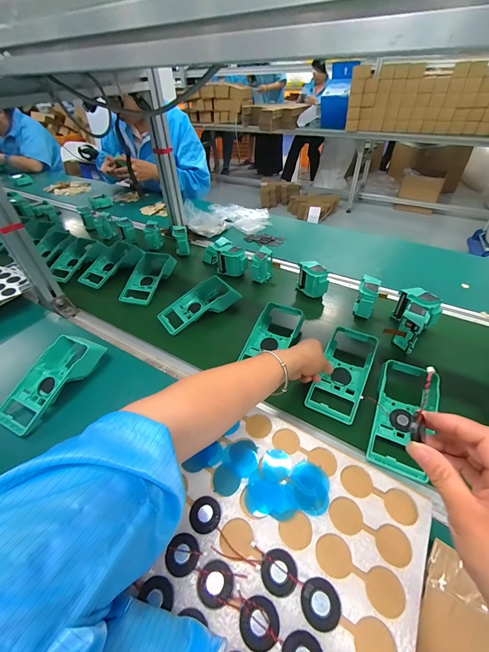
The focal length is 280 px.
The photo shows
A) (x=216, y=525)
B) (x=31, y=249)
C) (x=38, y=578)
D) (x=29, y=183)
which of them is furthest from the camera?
(x=29, y=183)

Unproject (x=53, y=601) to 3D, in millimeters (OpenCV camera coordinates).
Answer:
(-106, 153, 158)

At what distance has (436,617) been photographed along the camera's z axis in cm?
29.2

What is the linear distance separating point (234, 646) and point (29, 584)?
19.0 cm

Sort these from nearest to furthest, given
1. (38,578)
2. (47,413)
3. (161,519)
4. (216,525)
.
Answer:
(38,578) → (161,519) → (216,525) → (47,413)

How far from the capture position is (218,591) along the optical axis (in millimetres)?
266

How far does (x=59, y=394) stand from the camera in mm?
511

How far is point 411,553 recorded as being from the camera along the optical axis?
283mm

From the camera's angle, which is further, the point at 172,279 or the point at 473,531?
the point at 172,279

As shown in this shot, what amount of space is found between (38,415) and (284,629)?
0.463 meters

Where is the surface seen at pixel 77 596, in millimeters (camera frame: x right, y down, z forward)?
(-98, 159, 167)

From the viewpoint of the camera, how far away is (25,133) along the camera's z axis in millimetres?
2083

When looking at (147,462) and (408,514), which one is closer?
(147,462)

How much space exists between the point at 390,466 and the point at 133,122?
63.51 inches

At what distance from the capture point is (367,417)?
1.481 feet

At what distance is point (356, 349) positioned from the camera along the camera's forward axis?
1.920 feet

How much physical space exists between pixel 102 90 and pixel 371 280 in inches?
29.54

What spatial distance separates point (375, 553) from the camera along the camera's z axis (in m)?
0.283

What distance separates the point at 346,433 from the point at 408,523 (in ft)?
0.522

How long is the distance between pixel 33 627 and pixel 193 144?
61.13 inches

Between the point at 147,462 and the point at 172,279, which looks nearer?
the point at 147,462

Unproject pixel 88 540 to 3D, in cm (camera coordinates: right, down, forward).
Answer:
(-10.2, 14.0, 18.6)

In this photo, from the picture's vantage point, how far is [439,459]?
0.226 m
